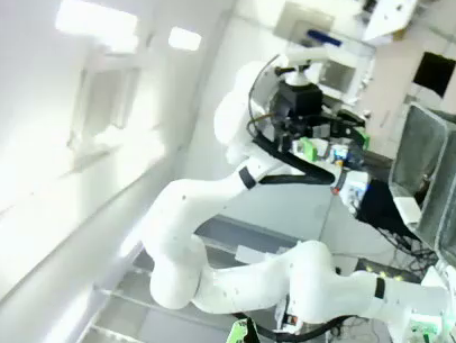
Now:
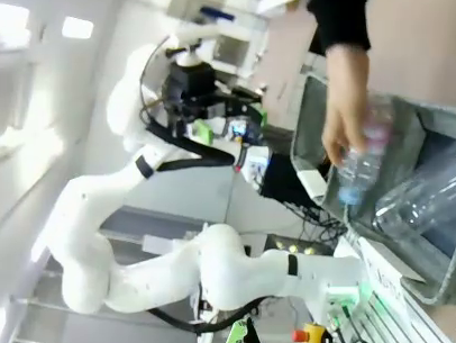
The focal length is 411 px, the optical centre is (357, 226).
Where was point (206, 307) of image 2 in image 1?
[289, 321]
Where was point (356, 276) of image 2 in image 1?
[441, 306]
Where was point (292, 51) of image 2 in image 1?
[397, 81]
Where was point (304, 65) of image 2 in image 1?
[408, 96]
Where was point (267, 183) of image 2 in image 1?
[364, 208]
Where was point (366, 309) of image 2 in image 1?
[447, 340]
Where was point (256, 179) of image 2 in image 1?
[353, 203]
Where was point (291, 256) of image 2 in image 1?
[379, 279]
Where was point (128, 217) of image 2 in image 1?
[224, 227]
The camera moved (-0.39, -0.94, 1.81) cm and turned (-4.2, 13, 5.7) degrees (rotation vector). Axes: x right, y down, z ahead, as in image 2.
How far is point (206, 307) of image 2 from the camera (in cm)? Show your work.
In image 1: (289, 321)
Lens distortion: too large to triangulate
Estimated depth ≈ 218.0 cm
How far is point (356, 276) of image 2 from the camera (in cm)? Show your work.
In image 1: (441, 306)
Lens distortion: small
Without the rotation = (441, 306) rotated by (4.2, -13, -5.7) degrees = (352, 270)
Disparity in y = 270 − 276 = -6 px, too small to triangulate
Estimated depth ≈ 102.0 cm
